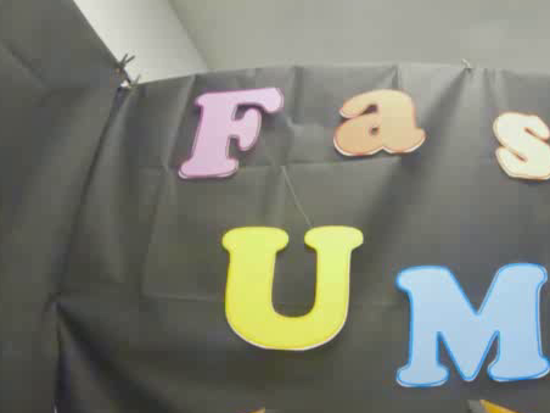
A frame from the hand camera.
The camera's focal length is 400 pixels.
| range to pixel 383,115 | 110.3 centimetres |
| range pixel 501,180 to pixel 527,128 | 25.2 centimetres |
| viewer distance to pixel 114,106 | 138.4 centimetres |
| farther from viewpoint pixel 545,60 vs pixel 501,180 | Pixel 545,60 |
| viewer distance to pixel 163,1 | 239.1 centimetres |
